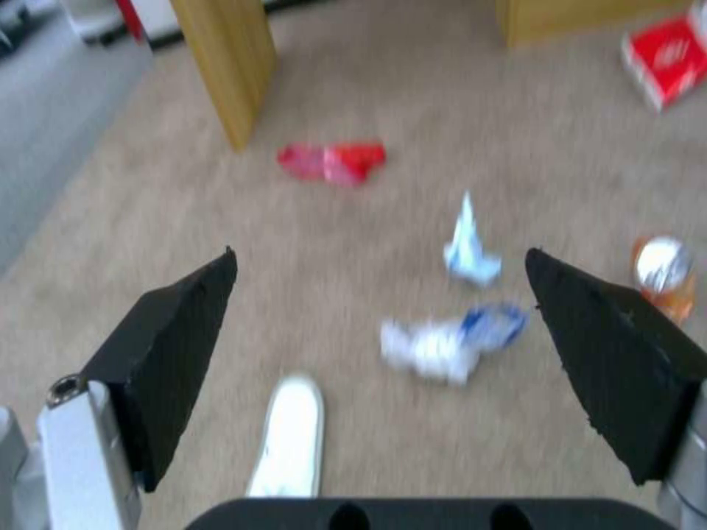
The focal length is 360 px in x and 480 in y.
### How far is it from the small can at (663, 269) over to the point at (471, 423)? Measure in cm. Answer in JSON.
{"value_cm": 26.2}

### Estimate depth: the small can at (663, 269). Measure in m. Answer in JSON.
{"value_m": 0.412}

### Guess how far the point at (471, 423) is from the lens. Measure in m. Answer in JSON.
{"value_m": 0.429}

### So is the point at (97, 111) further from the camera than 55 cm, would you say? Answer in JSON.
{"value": true}

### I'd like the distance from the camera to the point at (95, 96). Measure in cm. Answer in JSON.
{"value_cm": 129.3}

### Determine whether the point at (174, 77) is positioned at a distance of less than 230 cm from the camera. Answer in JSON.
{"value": true}

